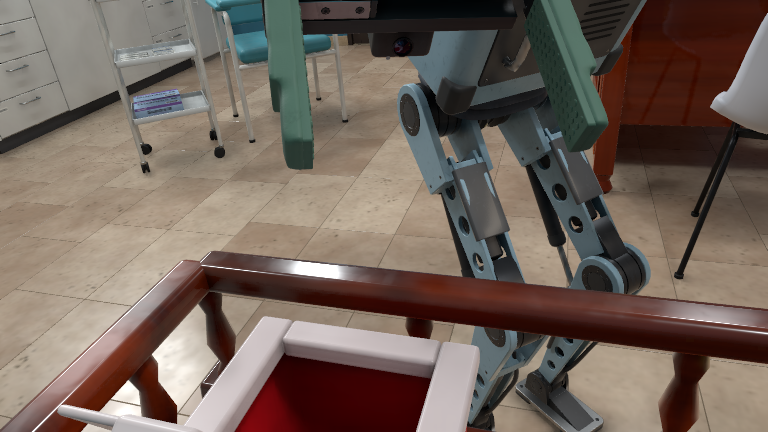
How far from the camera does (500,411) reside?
4.280 ft

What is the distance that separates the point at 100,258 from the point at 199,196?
20.78 inches

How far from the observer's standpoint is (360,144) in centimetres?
286.3

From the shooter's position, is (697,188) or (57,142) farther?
(57,142)

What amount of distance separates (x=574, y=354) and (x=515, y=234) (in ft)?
2.675

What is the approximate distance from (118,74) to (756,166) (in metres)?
2.960

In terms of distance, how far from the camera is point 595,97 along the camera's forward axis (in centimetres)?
22.4

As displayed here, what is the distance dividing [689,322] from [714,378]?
122.7 centimetres

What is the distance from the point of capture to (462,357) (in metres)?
0.305

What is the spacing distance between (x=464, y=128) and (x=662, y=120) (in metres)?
1.464

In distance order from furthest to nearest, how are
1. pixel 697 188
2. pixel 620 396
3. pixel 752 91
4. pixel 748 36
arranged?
1. pixel 697 188
2. pixel 748 36
3. pixel 752 91
4. pixel 620 396

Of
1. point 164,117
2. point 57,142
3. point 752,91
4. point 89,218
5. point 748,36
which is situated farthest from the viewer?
point 57,142

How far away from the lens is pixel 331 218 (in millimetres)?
2195

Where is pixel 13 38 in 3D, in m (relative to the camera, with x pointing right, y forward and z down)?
(-2.087, 3.116, -1.000)

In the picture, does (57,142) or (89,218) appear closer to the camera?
(89,218)

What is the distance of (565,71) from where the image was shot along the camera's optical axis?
0.232 m

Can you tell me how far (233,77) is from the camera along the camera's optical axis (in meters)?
4.310

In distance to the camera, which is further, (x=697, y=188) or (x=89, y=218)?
(x=89, y=218)

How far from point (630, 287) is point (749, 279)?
95.5 centimetres

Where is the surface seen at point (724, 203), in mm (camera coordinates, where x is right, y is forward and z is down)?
(1265, 2055, -46)

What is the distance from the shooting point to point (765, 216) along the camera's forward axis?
1955mm

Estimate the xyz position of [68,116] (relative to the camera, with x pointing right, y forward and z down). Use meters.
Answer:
(-2.044, 3.584, -0.645)

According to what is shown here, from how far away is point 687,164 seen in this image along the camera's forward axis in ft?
7.748
